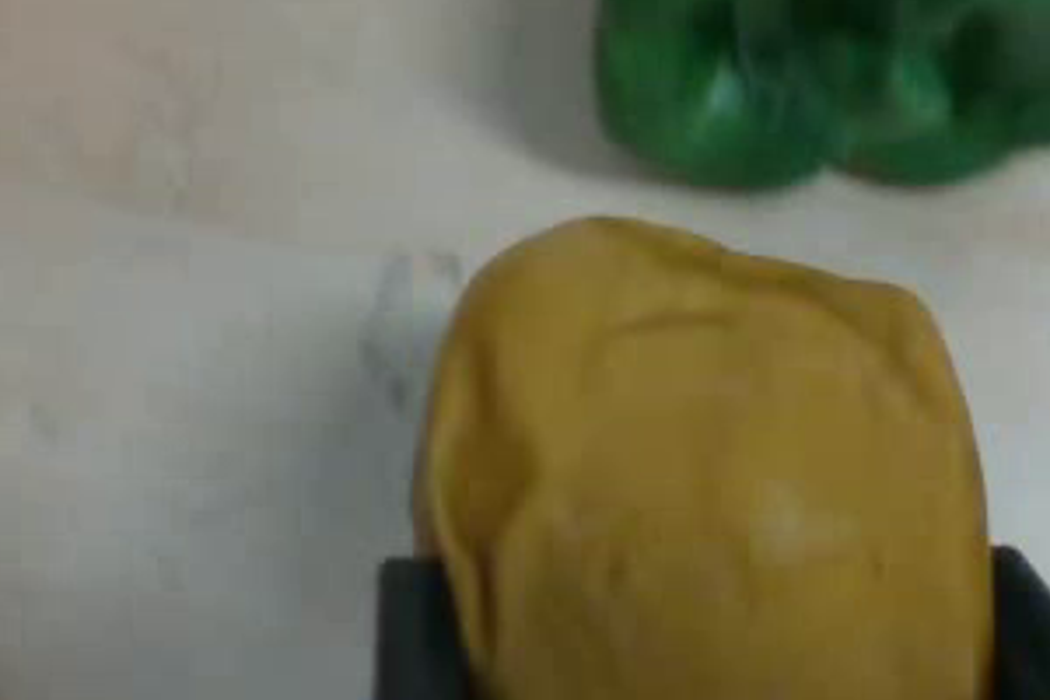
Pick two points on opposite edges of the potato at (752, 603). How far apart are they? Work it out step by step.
Real size: about 4.5 cm
Opposite edges: (456, 603), (992, 603)
Apparent size = 992 - 456 = 536 px
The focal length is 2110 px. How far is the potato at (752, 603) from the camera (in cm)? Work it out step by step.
Distance from the camera = focal length * real size / apparent size = 2110 * 4.5 / 536 = 17.7 cm
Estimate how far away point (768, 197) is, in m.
0.283
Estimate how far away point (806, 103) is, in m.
0.263
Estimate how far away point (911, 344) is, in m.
0.191
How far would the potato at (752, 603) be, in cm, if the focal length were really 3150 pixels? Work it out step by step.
Distance from the camera = focal length * real size / apparent size = 3150 * 4.5 / 536 = 26.4 cm
